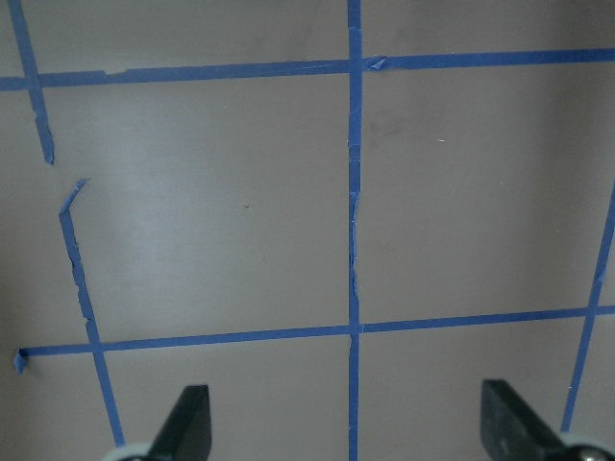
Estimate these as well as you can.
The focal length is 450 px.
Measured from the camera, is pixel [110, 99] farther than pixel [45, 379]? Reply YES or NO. NO
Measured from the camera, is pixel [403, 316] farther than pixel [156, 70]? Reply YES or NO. YES
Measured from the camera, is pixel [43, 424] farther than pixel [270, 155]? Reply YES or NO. YES
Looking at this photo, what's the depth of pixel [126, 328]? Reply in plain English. The distance from the camera to pixel [126, 328] comes out to 411 mm.
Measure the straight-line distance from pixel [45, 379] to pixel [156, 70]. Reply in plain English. The actual distance between pixel [45, 379] and pixel [156, 70] is close to 310 mm.
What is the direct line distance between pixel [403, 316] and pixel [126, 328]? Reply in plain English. The Euclidean distance from pixel [403, 316] to pixel [126, 328] measures 259 mm.
